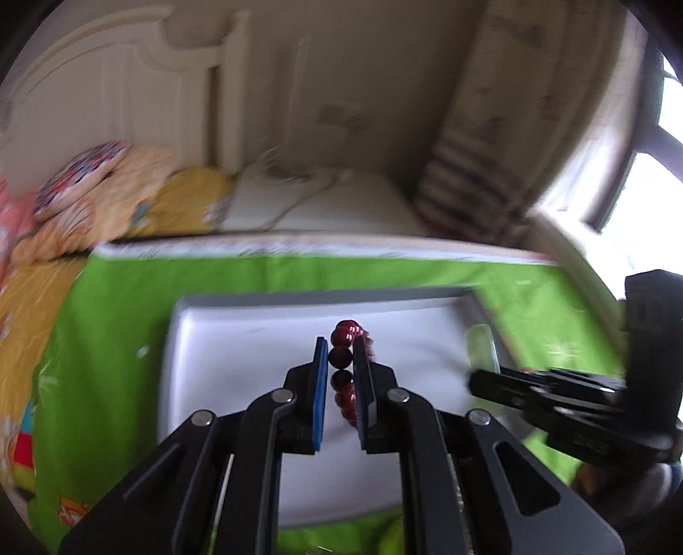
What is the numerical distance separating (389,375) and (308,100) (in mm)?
893

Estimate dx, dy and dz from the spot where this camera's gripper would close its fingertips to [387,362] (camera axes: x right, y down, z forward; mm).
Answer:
(40, 34, 83)

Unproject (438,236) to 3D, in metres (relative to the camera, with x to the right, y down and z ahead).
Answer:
(0.291, -0.133, 0.739)

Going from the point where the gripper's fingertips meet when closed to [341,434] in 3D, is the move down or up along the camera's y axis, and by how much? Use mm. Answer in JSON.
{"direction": "down", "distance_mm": 74}

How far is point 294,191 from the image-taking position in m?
0.71

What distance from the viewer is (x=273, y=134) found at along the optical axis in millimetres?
775

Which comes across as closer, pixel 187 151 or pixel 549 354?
pixel 549 354

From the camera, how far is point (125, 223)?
0.47 m

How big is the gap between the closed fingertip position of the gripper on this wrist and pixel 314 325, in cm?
9.6

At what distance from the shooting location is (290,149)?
823mm

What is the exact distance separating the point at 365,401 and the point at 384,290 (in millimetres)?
163

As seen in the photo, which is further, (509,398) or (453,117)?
(453,117)

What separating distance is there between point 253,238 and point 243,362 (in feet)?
0.53

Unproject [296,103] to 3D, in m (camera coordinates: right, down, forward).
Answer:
(-0.140, -0.574, 0.700)

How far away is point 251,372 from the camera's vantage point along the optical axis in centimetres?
18.4

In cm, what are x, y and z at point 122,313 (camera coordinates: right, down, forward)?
(-21.3, 3.1, 19.1)

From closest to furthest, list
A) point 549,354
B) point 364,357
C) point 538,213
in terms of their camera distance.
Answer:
point 364,357
point 549,354
point 538,213

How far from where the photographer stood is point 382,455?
155 millimetres

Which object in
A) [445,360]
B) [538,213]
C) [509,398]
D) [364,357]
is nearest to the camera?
[364,357]

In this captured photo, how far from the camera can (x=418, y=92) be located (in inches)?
28.64

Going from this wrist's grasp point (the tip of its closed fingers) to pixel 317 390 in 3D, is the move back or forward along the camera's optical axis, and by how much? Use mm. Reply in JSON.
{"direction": "back", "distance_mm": 47}

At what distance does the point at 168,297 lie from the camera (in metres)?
0.22

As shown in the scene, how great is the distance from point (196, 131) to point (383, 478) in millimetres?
971

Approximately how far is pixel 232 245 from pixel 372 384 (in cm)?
25.3

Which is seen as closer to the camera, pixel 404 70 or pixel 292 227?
pixel 292 227

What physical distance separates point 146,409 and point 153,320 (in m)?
0.09

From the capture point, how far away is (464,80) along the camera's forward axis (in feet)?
1.76
